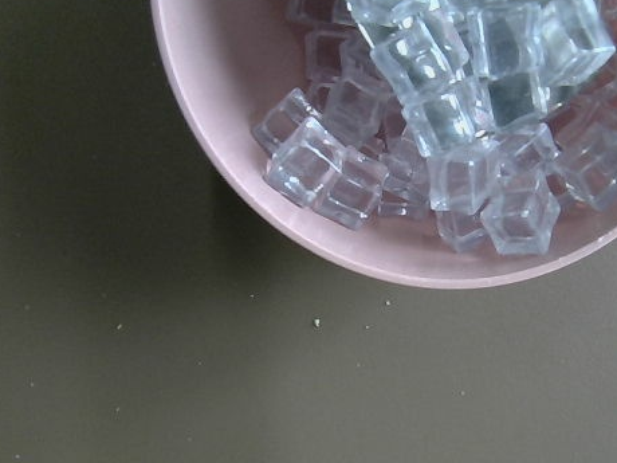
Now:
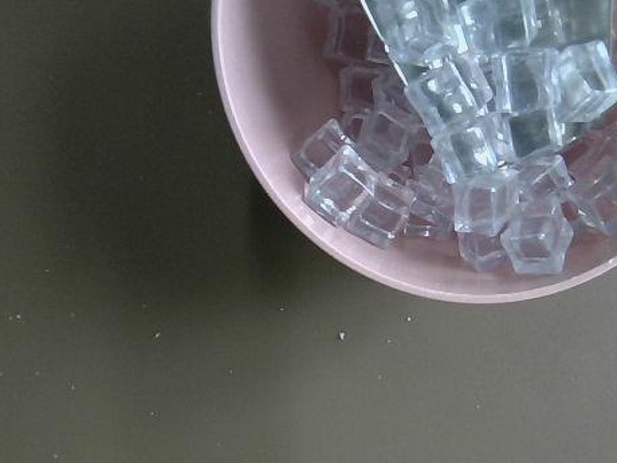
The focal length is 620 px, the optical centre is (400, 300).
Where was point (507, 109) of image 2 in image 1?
[485, 73]
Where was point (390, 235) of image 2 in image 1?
[363, 215]
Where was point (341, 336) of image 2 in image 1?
[316, 323]
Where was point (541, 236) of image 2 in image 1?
[524, 214]
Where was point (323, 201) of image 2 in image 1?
[288, 180]
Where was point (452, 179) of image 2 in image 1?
[427, 152]
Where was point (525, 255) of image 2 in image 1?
[508, 234]
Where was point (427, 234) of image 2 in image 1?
[403, 212]
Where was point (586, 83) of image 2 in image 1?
[572, 42]
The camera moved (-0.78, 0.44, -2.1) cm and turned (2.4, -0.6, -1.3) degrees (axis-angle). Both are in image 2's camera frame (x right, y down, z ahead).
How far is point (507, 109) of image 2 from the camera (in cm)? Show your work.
Same point in image 1: (485, 73)
Lens distortion: small
Corrected for the turn = (485, 73) rotated by (-2.4, 0.6, 1.3) degrees = (495, 104)
Disparity in x = 495 - 507 = -12 px
Pixels from centre = 495 - 400 = 95 px
Depth = (focal length × move right - pixels from centre × move ahead) / disparity = (620 × (-0.78) - 95 × (-2.1)) / (-12) = (-483.6 - (-199.5)) / (-12) = -284.1 / (-12) = 23.7 cm
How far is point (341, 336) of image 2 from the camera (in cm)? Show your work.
Same point in image 1: (316, 323)
Lens distortion: small
Corrected for the turn = (316, 323) rotated by (-2.4, 0.6, 1.3) degrees = (322, 347)
Disparity in x = 322 - 341 = -19 px
Pixels from centre = 322 - 400 = -78 px
Depth = (focal length × move right - pixels from centre × move ahead) / disparity = (620 × (-0.78) - (-78) × (-2.1)) / (-19) = (-483.6 - 163.8) / (-19) = -647.4 / (-19) = 34.1 cm
